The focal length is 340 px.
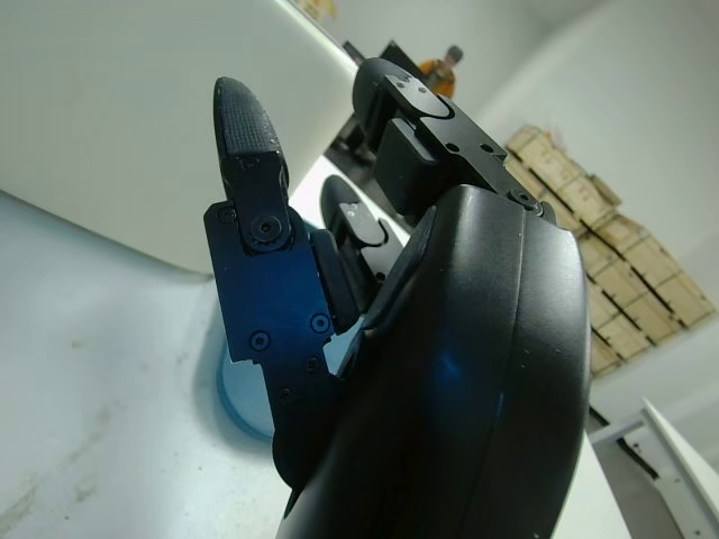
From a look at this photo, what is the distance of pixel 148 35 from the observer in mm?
149

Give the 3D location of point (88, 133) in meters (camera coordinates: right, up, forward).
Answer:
(-0.132, 0.067, 0.169)

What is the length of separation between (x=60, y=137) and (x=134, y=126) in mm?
37

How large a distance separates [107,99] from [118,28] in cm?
3.2

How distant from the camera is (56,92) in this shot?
15.6 centimetres

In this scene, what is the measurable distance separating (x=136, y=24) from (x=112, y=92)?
0.034 meters

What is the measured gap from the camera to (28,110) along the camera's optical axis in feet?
0.516

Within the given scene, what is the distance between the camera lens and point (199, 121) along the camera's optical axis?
0.570 ft

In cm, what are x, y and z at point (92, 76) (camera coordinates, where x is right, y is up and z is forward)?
(-12.0, 8.8, 15.5)

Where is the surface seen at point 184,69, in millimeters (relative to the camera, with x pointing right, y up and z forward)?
(-78, 93, 159)

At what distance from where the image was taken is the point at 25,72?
148mm

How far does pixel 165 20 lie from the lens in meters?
0.147

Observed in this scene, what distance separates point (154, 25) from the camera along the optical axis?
5.80 inches

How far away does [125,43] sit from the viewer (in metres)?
0.149

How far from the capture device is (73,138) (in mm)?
169
